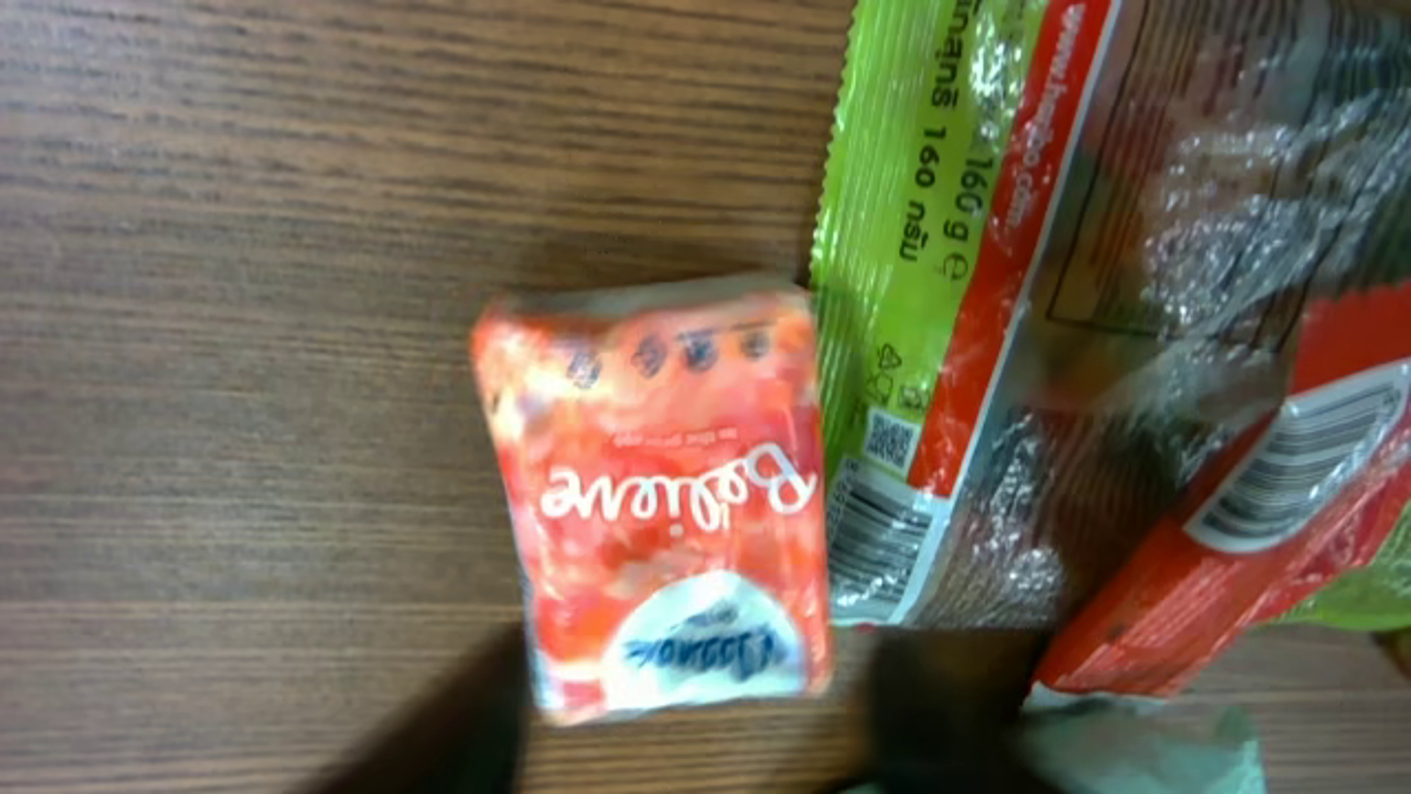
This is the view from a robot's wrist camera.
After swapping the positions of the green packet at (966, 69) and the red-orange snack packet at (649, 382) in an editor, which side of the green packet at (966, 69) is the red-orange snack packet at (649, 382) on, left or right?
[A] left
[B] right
B
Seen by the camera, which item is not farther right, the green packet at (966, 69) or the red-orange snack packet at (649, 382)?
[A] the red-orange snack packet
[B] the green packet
A
